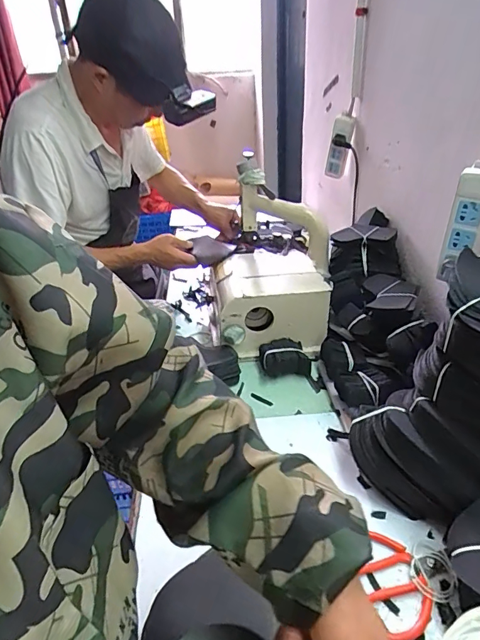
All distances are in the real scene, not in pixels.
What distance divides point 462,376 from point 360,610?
329mm

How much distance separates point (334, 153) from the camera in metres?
1.185

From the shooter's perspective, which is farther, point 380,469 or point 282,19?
point 282,19

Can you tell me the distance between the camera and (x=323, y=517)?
29.9 cm

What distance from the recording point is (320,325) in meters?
0.868

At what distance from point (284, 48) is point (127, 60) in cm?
195.5

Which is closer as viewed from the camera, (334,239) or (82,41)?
(82,41)

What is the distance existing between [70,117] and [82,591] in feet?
2.688

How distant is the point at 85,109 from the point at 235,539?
32.45 inches

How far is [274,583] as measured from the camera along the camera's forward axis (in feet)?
0.949

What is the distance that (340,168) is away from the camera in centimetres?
120.6

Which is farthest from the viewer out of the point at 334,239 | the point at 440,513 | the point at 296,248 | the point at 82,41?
the point at 296,248

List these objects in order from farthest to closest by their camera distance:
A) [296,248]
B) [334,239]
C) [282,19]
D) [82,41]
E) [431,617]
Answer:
1. [282,19]
2. [296,248]
3. [334,239]
4. [82,41]
5. [431,617]

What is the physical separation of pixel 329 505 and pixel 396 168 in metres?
0.855

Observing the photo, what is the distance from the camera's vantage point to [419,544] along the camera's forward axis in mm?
547

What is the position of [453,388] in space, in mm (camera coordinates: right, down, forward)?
(259, 83, 529)

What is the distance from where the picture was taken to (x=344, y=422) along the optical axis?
28.90 inches

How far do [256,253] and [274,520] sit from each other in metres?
0.783

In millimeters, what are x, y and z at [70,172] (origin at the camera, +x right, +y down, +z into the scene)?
(-325, -281, 833)

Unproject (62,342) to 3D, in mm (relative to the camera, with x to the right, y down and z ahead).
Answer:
(-108, 14, 266)

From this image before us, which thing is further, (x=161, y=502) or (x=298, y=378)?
(x=298, y=378)

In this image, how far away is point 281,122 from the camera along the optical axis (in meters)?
2.695

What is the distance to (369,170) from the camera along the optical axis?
108.7 cm
